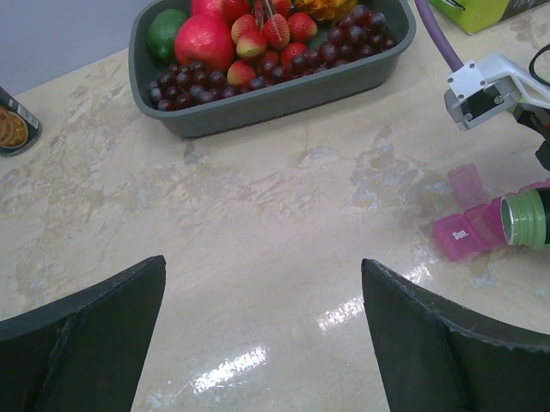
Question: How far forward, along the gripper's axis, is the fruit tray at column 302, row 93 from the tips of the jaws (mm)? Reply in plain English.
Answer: Ignoring sideways offset, the fruit tray at column 302, row 93 is ahead of the fingertips along the gripper's pointing direction by 283 mm.

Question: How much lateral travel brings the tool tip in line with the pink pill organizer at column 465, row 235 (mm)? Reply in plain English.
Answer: The sideways correction needed to align the end effector with the pink pill organizer at column 465, row 235 is 177 mm right.

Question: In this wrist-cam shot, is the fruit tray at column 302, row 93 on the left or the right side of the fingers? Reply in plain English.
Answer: Relative to the gripper, the fruit tray at column 302, row 93 is on the right.

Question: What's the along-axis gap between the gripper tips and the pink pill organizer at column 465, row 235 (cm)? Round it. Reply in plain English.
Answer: Projected onto the approach axis, the distance from the fingertips to the pink pill organizer at column 465, row 235 comes to 10 cm.

